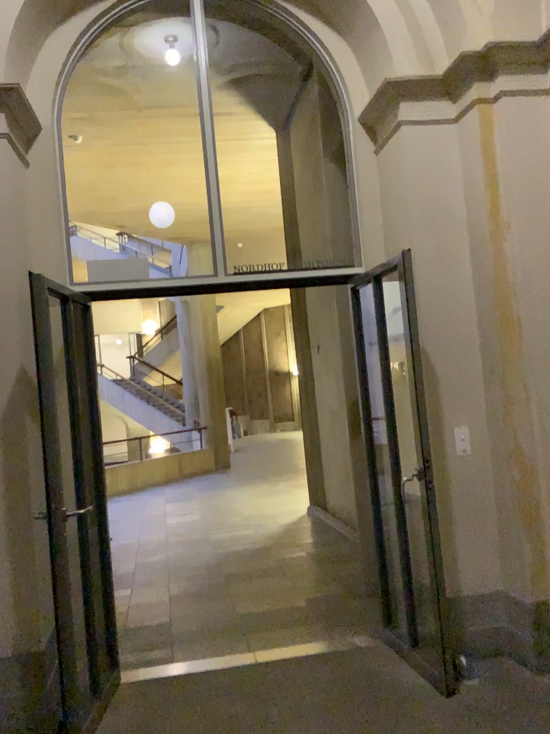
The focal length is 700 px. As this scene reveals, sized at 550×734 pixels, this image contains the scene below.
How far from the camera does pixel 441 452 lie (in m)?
3.58

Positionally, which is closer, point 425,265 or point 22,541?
point 22,541

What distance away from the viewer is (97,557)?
3.63m

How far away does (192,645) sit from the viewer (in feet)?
13.5

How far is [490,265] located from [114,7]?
2.65m

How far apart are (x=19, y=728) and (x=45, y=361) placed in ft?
5.63

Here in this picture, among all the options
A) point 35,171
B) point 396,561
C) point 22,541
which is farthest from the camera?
point 396,561

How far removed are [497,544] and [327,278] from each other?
1688 mm

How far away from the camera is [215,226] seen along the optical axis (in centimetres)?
406

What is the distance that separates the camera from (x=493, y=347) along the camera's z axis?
3.71m

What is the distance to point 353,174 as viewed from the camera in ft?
15.2

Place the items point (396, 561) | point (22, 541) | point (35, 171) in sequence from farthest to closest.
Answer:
1. point (396, 561)
2. point (35, 171)
3. point (22, 541)

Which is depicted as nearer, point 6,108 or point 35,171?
point 6,108

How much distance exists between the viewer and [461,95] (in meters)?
3.69

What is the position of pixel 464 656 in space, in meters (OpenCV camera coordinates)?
(0.99, 1.51, 3.71)

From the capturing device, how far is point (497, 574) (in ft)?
12.1

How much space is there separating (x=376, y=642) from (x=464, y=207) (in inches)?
96.2

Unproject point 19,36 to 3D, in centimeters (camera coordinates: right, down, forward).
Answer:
(-132, -171, 355)

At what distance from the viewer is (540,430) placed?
11.4ft

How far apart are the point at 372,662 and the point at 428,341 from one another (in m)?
1.72

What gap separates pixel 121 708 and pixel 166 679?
1.11ft

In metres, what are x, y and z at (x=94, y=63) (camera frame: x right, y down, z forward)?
(-1.24, -2.09, 4.73)
